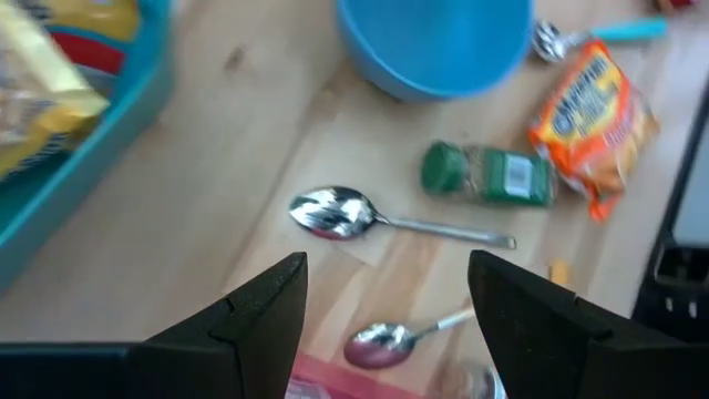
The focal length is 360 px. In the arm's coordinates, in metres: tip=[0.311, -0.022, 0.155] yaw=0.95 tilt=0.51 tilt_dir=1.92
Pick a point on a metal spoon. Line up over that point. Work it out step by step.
Metal spoon: pixel (334, 211)
Where the gripper would land: (303, 241)
Offset right in the image ≈ 0.022 m
Offset up in the image ≈ 0.023 m
Image right, in the arm's axes = (cos(yaw), sin(yaw)) = (cos(0.95), sin(0.95)) = (0.582, 0.813)
Image up, in the arm's axes = (-sin(yaw), cos(yaw)) = (-0.813, 0.582)
Move = offset right * image right + offset up * image up = 0.022 * (0.582, 0.813) + 0.023 * (-0.813, 0.582) = (-0.006, 0.031) m
New position = tip + move = (0.311, -0.022) + (-0.006, 0.031) = (0.305, 0.009) m
Length of the move = sqrt((-0.006)^2 + 0.031^2) = 0.032 m
Lined up before the move (within 0.02 m)? 0.032 >= 0.02, so no
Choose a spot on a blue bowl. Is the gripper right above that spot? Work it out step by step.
Blue bowl: pixel (434, 49)
Where the gripper would land: (303, 241)
Offset right in the image ≈ 0.107 m
Offset up in the image ≈ 0.161 m
Image right, in the arm's axes = (cos(yaw), sin(yaw)) = (cos(0.95), sin(0.95)) = (0.582, 0.813)
Image up, in the arm's axes = (-sin(yaw), cos(yaw)) = (-0.813, 0.582)
Move = offset right * image right + offset up * image up = 0.107 * (0.582, 0.813) + 0.161 * (-0.813, 0.582) = (-0.069, 0.181) m
New position = tip + move = (0.311, -0.022) + (-0.069, 0.181) = (0.242, 0.159) m
Length of the move = sqrt((-0.069)^2 + 0.181^2) = 0.194 m
Lined up (within 0.02 m)? 0.194 >= 0.02, so no
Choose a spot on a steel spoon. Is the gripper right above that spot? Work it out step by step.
Steel spoon: pixel (552, 44)
Where the gripper would land: (303, 241)
Offset right in the image ≈ 0.233 m
Offset up in the image ≈ 0.185 m
Image right, in the arm's axes = (cos(yaw), sin(yaw)) = (cos(0.95), sin(0.95)) = (0.582, 0.813)
Image up, in the arm's axes = (-sin(yaw), cos(yaw)) = (-0.813, 0.582)
Move = offset right * image right + offset up * image up = 0.233 * (0.582, 0.813) + 0.185 * (-0.813, 0.582) = (-0.015, 0.297) m
New position = tip + move = (0.311, -0.022) + (-0.015, 0.297) = (0.296, 0.275) m
Length of the move = sqrt((-0.015)^2 + 0.297^2) = 0.297 m
Lined up (within 0.02 m)? 0.297 >= 0.02, so no
